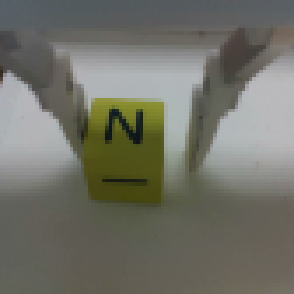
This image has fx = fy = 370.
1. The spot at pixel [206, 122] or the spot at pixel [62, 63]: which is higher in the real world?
It's the spot at pixel [62, 63].
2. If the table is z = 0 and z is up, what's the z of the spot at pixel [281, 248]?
It's 0.0 cm up.
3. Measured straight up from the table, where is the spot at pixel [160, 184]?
Its height is 1.8 cm.
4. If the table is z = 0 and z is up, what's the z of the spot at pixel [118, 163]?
It's 3.1 cm up.
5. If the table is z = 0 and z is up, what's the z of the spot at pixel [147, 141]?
It's 3.4 cm up.
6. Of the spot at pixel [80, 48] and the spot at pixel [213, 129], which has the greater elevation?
It's the spot at pixel [213, 129].
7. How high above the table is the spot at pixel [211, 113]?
Its height is 3.5 cm.
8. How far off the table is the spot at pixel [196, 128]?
Its height is 2.0 cm.
